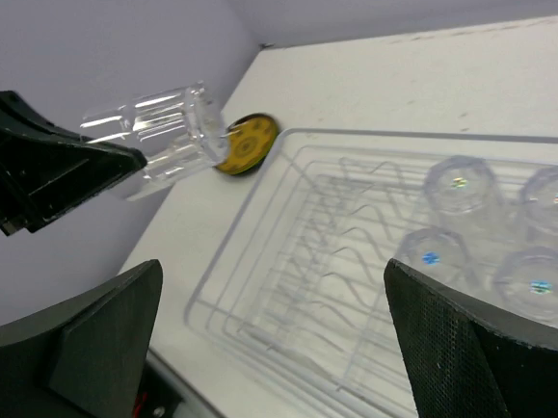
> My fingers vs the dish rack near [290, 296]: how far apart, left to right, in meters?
0.025 m right
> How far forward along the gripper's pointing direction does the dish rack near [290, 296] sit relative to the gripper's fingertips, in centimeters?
Approximately 17.4 cm
